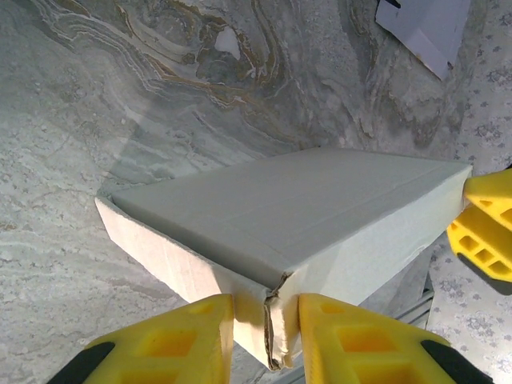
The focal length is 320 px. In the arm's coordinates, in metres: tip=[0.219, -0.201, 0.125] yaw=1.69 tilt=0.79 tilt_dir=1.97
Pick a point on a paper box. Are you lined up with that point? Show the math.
Paper box: at (328, 222)
Where the gripper would land if lowered vertically: (264, 310)
Gap right in the image ≈ 0.039 m
Gap up in the image ≈ 0.016 m
Image right, in the arm's axes = (cos(yaw), sin(yaw)) = (cos(1.69), sin(1.69)) = (-0.119, 0.993)
Image up, in the arm's axes = (-sin(yaw), cos(yaw)) = (-0.993, -0.119)
Move = gap right × image right + gap up × image up = 0.039 × (-0.119, 0.993) + 0.016 × (-0.993, -0.119) = (-0.021, 0.037) m
Goal = tip + move = (0.219, -0.201) + (-0.021, 0.037) = (0.198, -0.164) m
Length of the move = √((-0.021)² + 0.037²) = 0.043 m
Lined up (within 0.02 m)? 0.043 ≥ 0.02, so no
